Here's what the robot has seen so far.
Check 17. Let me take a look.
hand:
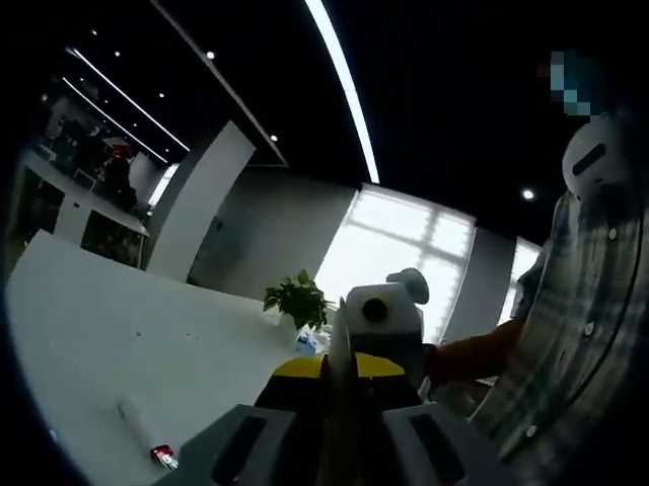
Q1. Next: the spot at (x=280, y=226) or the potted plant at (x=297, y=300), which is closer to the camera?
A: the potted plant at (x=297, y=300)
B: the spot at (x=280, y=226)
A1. A: the potted plant at (x=297, y=300)

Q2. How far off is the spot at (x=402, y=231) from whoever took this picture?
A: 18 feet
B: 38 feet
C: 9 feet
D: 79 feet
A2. C: 9 feet

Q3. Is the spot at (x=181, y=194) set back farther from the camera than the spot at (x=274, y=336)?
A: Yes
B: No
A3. A: Yes

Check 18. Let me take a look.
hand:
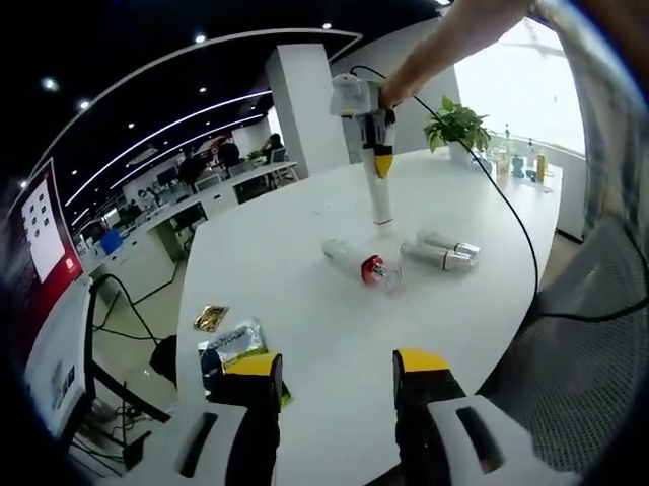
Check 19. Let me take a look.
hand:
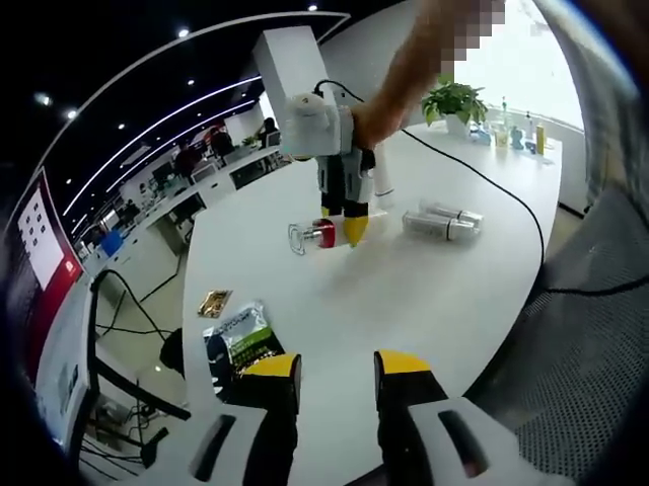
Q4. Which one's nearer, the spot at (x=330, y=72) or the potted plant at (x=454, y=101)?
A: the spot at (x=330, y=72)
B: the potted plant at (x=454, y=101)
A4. B: the potted plant at (x=454, y=101)

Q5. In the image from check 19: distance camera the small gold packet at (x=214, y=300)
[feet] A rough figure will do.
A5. 1 foot.

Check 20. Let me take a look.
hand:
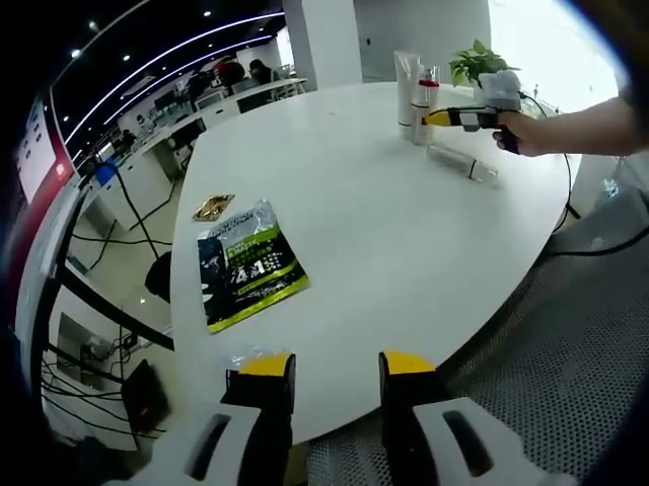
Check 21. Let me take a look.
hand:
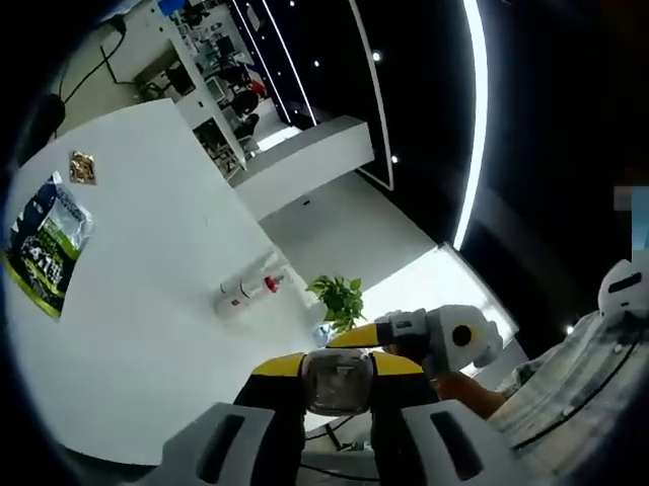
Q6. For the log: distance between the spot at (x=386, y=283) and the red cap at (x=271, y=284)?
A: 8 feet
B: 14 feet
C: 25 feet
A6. A: 8 feet

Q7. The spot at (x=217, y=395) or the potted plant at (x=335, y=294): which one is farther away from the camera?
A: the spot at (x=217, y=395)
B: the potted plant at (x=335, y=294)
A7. B: the potted plant at (x=335, y=294)

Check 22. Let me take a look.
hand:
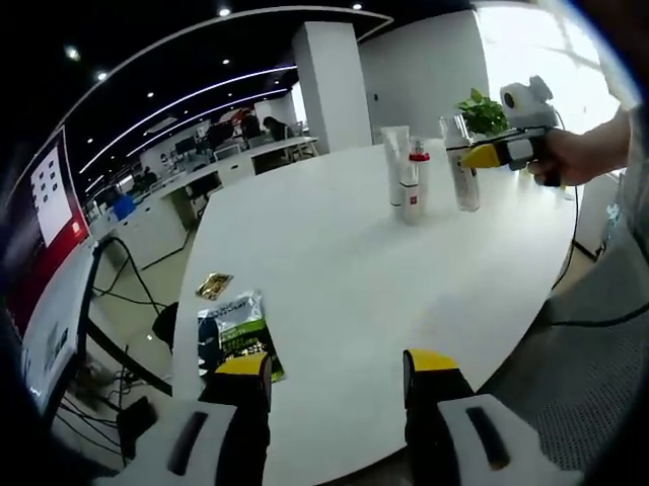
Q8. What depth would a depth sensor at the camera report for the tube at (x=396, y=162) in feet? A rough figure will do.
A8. 1 foot.

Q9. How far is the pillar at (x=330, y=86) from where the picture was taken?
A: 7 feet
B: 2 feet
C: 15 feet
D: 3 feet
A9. A: 7 feet

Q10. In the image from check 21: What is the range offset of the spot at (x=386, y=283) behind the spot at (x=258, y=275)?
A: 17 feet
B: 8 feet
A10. B: 8 feet

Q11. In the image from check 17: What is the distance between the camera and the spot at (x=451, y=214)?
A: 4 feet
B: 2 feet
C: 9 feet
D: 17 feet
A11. C: 9 feet

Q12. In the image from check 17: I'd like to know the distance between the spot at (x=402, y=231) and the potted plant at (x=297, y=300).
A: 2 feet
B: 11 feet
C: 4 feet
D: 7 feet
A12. D: 7 feet

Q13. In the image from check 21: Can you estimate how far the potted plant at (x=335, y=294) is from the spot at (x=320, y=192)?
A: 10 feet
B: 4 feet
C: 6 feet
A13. A: 10 feet

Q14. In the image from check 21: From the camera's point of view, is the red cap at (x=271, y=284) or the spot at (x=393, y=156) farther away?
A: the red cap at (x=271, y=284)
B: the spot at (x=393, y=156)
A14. B: the spot at (x=393, y=156)

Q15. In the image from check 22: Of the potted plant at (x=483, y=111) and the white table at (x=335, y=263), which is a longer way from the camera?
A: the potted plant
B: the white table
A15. A: the potted plant

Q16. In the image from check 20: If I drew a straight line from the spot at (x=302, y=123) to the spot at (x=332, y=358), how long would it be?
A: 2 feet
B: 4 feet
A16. A: 2 feet

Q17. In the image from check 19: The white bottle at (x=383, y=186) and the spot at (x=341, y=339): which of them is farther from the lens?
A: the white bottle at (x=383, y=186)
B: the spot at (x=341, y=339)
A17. A: the white bottle at (x=383, y=186)

